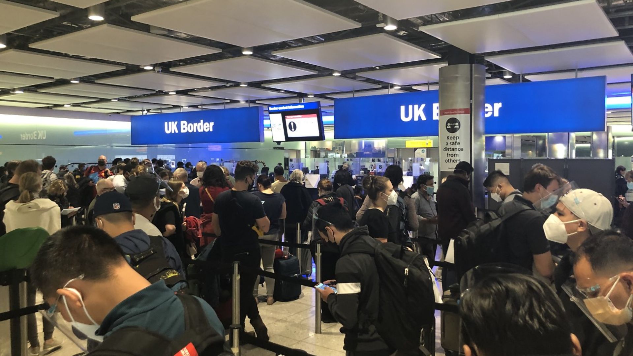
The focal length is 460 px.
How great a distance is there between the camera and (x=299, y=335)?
15.3ft

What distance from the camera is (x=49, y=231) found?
4.47 m

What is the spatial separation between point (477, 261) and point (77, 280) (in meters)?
2.62

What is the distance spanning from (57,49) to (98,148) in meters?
11.1

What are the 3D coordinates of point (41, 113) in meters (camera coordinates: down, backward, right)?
(-2.03, -14.39, -8.63)

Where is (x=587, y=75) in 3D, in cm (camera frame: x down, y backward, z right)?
(-186, -830, 491)

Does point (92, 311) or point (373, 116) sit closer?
point (92, 311)

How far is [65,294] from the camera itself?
1.32 metres

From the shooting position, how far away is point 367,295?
248 cm

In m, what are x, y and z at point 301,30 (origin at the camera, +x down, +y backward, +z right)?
(-1.73, -5.36, -0.18)

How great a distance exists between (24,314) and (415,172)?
778 cm

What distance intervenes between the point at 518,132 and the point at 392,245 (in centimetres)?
519

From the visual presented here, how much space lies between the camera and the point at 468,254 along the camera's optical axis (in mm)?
3211

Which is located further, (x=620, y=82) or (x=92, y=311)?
(x=620, y=82)

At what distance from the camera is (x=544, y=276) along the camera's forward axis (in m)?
2.91

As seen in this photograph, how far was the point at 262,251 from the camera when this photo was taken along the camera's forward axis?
5.79 metres

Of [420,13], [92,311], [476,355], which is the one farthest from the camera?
[420,13]

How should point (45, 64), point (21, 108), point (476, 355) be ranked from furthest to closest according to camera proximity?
point (21, 108) → point (45, 64) → point (476, 355)

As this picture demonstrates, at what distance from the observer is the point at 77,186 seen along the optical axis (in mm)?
8273

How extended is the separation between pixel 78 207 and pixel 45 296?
234 inches

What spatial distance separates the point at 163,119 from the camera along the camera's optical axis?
1205 cm

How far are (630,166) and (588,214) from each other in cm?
1559

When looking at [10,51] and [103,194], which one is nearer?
[103,194]
